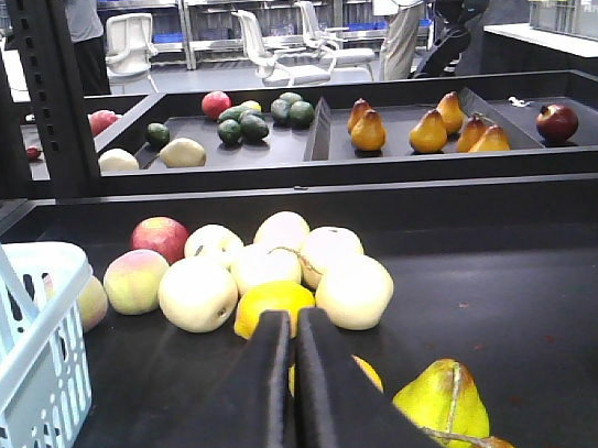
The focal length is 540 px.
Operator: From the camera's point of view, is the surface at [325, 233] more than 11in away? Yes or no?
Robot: yes
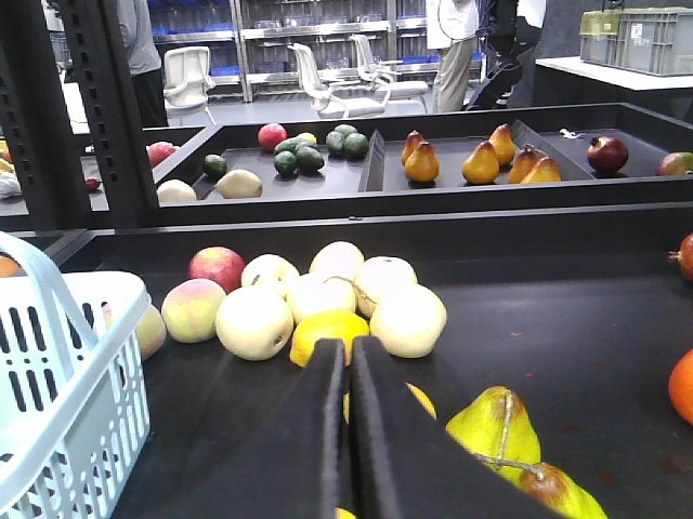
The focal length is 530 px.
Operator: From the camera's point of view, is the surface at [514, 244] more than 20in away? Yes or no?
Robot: yes
